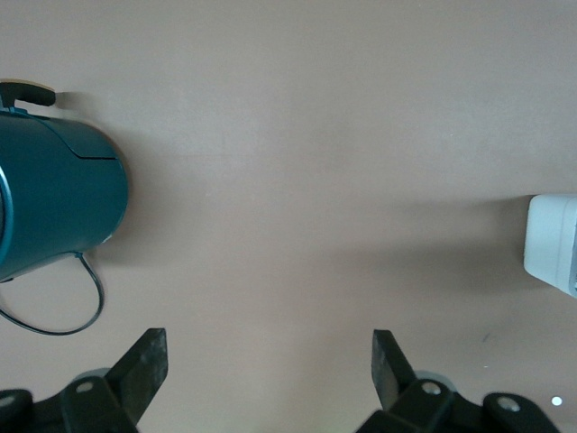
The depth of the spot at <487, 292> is 62.6 centimetres.
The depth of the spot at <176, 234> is 62.9 centimetres.
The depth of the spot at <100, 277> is 64.7 centimetres.
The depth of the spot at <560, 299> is 62.4 centimetres.
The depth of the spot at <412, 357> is 65.0 centimetres.
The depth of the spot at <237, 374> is 66.8 centimetres.
